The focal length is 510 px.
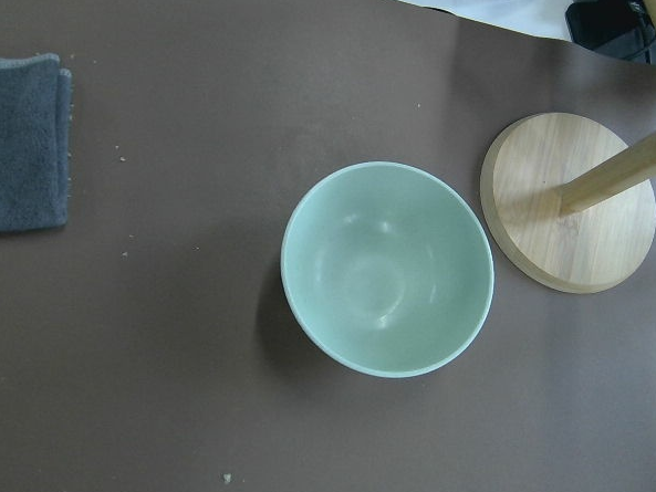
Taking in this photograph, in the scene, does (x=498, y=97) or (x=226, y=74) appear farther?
(x=498, y=97)

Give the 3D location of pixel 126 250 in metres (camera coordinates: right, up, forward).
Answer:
(-0.134, -0.003, 0.342)

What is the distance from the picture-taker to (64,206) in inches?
13.29

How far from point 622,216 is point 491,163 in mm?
114

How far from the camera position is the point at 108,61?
37.4 centimetres

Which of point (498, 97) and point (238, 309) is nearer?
point (238, 309)

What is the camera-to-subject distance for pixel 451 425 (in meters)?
0.35

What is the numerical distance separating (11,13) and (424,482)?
438 millimetres

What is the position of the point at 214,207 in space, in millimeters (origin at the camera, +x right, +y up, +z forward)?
(-80, 27, 360)

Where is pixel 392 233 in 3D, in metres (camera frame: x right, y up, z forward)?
(0.045, 0.008, 0.357)

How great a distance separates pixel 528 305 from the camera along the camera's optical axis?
0.38 meters

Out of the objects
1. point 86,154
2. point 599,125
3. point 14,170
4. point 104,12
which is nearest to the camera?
point 14,170

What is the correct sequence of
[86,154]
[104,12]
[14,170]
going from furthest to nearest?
[104,12] > [86,154] > [14,170]

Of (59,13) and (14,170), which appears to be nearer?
(14,170)

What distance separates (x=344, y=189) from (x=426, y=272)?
0.08 m

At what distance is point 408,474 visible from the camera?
0.34 metres

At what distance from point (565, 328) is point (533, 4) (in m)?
0.41

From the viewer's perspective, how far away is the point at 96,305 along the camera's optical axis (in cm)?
33.0

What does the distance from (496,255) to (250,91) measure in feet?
0.74

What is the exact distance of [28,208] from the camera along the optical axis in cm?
32.4

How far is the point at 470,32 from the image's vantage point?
1.439 ft

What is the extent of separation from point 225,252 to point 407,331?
13.5 centimetres

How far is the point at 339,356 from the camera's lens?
29.2 cm
